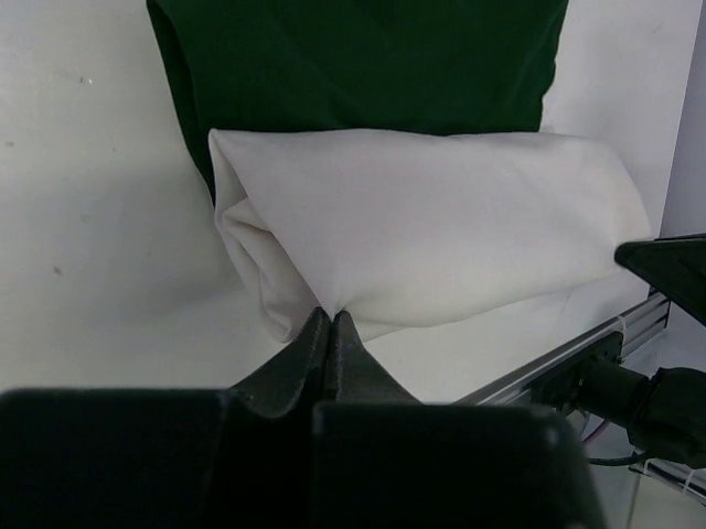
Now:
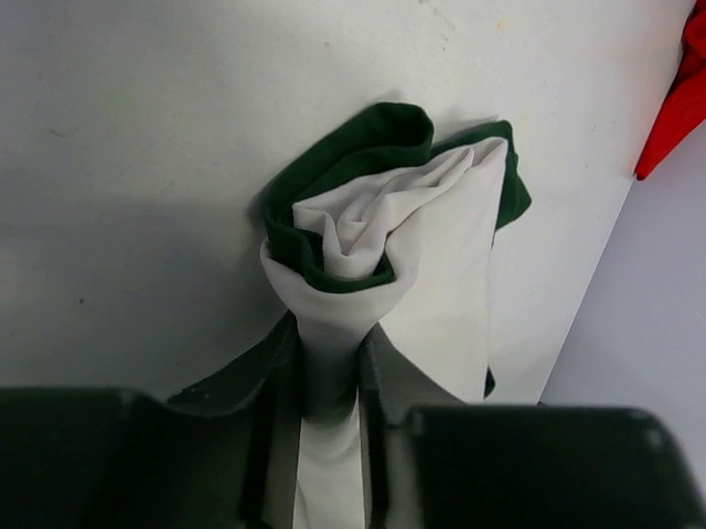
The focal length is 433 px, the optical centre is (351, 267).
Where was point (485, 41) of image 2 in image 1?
out of view
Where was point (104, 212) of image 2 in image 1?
out of view
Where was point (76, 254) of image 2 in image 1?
out of view
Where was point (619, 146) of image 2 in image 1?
out of view
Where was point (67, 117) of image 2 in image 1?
out of view
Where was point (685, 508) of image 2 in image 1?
on the gripper
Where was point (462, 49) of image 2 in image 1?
out of view
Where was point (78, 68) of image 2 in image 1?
out of view
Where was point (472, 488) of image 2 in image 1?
on the gripper
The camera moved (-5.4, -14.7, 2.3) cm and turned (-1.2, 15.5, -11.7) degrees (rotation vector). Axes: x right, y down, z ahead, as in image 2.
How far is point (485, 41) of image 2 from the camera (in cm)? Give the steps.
Same point in image 1: out of view, so can't triangulate
Estimated depth: about 18.9 cm
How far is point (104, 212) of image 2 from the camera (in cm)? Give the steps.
Same point in image 1: out of view, so can't triangulate
Estimated depth: about 9.8 cm
